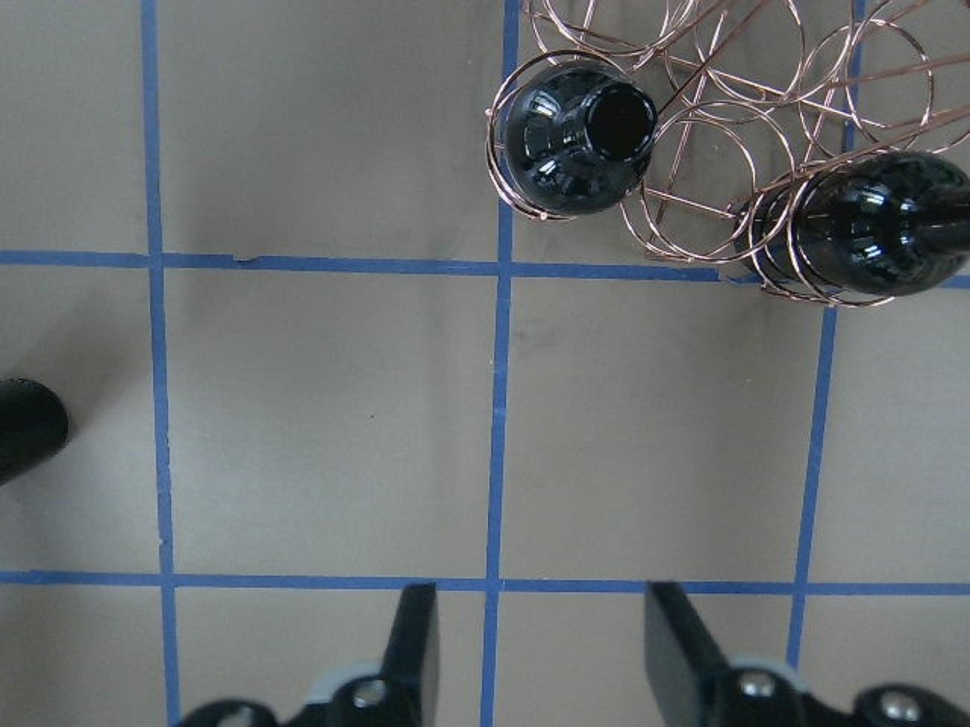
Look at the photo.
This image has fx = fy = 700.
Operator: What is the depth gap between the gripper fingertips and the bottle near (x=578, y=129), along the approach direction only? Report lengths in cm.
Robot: 10.2cm
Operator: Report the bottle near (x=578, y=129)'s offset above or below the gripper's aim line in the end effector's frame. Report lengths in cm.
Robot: 12.9cm up
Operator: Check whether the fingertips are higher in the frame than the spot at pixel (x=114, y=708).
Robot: Yes
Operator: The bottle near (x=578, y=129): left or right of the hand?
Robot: Right
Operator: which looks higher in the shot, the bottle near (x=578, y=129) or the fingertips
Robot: The bottle near (x=578, y=129)
